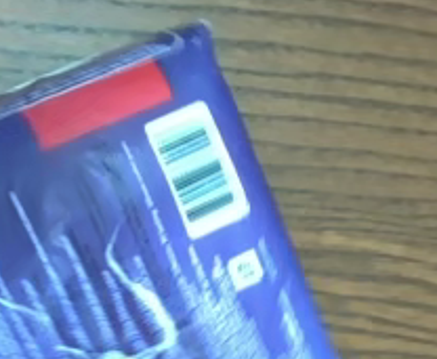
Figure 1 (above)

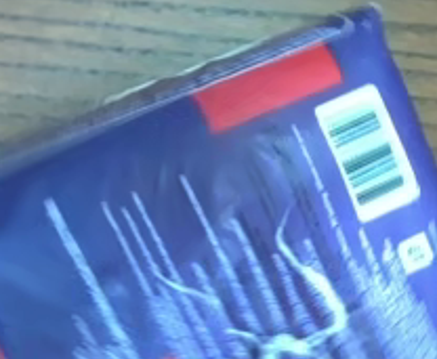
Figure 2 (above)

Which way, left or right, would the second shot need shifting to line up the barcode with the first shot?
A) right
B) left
B)
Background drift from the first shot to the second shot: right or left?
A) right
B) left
A)
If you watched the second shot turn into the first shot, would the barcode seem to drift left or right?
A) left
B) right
A)
